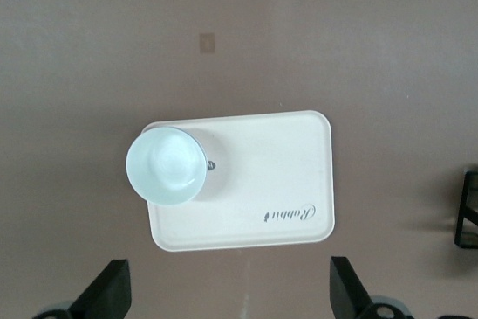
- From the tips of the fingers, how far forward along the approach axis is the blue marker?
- I can't see the blue marker here.
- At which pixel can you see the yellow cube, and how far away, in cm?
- No yellow cube in view, so I can't say.
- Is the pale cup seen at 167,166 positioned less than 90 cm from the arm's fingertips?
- Yes
